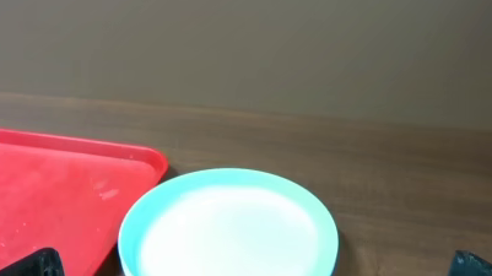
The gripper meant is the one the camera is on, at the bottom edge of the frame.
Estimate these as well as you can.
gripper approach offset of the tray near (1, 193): 10.6 in
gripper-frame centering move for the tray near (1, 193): 10.4 in to the left; 6.5 in down
